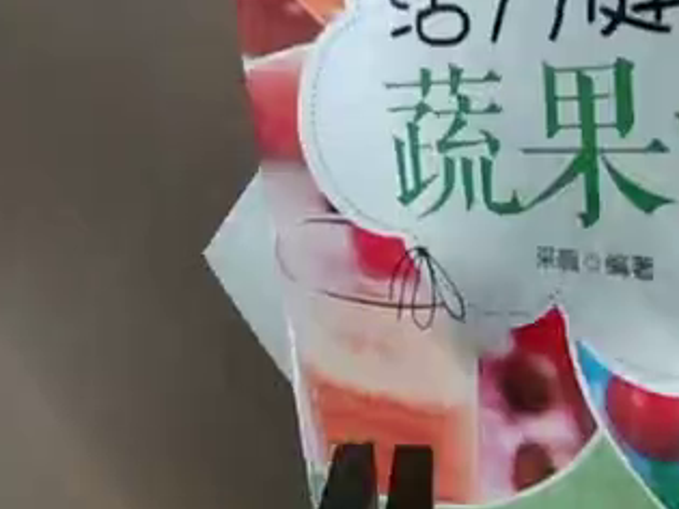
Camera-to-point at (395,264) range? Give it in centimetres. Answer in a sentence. From the viewpoint of this photo, the point at (395,264) is 18 cm away.
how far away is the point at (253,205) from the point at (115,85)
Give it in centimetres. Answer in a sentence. The straight-line distance between the point at (115,85) and the point at (253,205) is 13 cm.
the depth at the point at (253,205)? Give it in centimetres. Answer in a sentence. The camera sees the point at (253,205) at a depth of 23 cm.
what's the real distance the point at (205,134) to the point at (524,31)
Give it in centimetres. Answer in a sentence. The Euclidean distance from the point at (205,134) to the point at (524,31) measures 17 cm.
